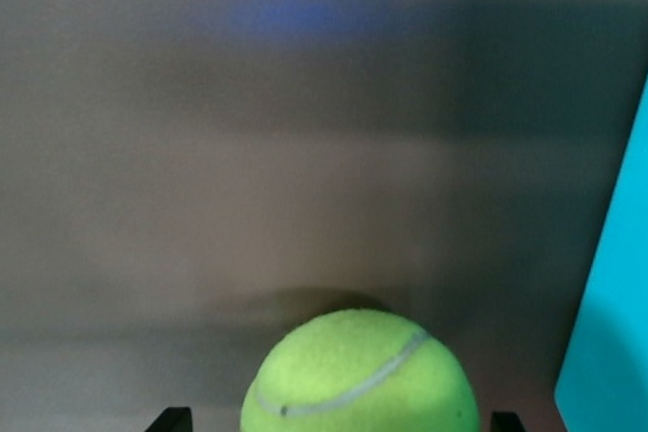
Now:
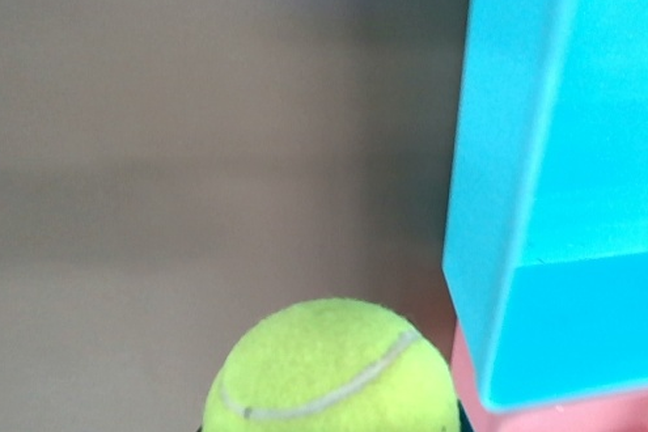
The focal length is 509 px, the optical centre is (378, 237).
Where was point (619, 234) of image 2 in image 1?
out of view
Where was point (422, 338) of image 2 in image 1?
moved
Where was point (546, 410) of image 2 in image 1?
out of view
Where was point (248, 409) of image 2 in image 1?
moved
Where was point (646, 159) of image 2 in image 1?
out of view
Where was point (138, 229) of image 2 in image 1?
[23, 308]
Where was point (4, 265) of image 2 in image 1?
out of view
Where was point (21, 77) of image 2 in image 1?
out of view
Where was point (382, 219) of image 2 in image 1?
[459, 302]
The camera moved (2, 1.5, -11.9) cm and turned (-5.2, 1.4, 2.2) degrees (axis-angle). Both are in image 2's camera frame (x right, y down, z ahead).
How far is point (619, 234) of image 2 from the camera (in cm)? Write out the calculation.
In image 1: out of view, so can't triangulate
Estimated depth ≈ 33.3 cm
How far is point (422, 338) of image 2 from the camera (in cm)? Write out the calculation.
In image 1: it moved, so can't triangulate
Estimated depth ≈ 13.8 cm
